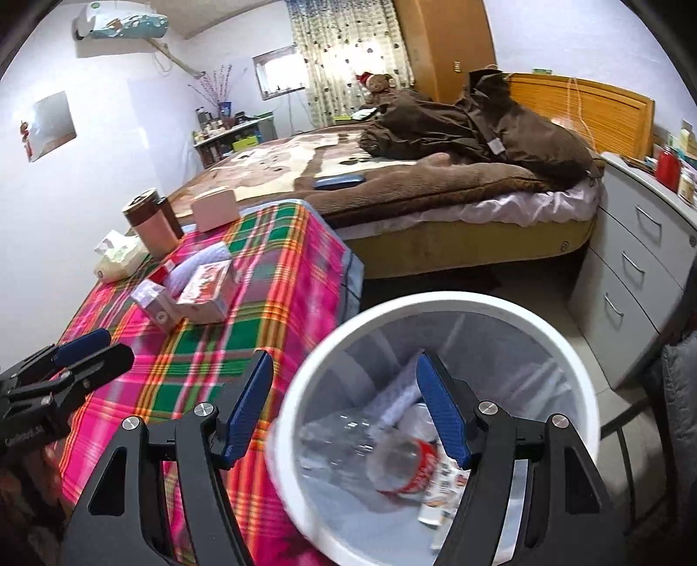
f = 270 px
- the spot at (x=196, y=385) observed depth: 21 cm
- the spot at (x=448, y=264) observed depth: 66 cm
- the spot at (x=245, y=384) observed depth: 9 cm
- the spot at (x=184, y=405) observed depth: 20 cm
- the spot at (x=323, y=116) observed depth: 220 cm
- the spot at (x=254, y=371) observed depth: 10 cm
